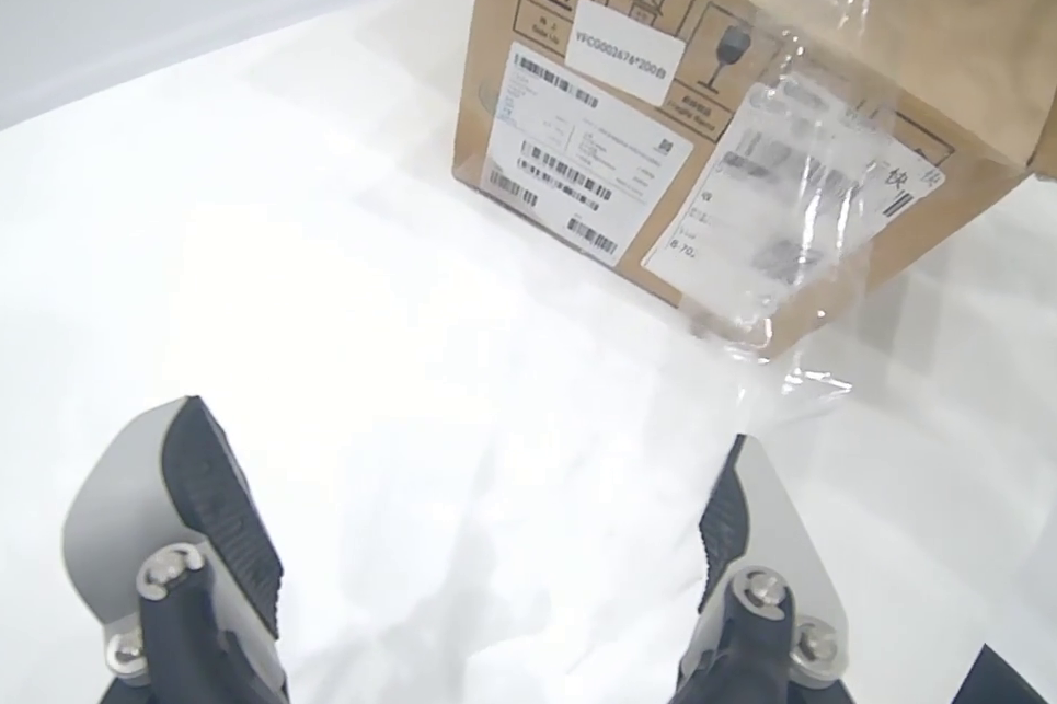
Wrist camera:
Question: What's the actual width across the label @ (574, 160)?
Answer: 9.9cm

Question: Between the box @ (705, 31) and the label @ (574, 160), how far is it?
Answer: 9.0cm

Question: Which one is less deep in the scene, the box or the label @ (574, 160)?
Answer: the box

